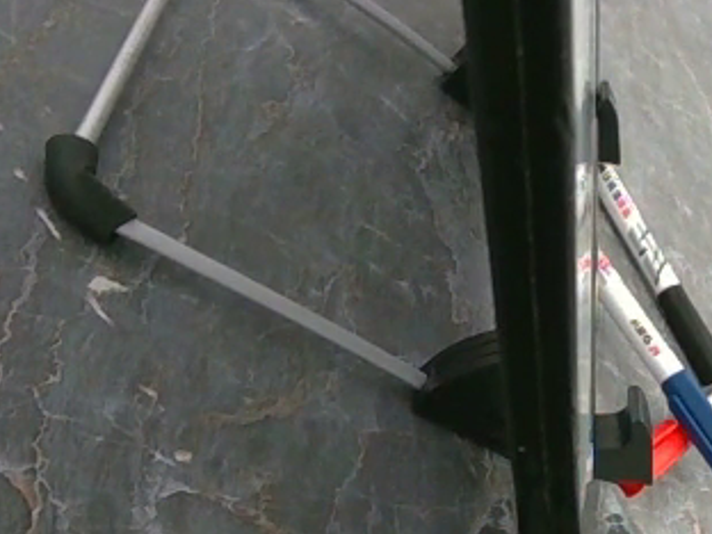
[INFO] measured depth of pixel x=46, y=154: 24.3 cm
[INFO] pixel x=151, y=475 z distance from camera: 20.8 cm
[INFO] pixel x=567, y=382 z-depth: 7.3 cm
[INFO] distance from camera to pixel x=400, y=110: 34.6 cm
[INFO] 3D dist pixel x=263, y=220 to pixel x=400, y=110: 9.2 cm
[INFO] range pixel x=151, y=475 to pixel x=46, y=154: 8.0 cm
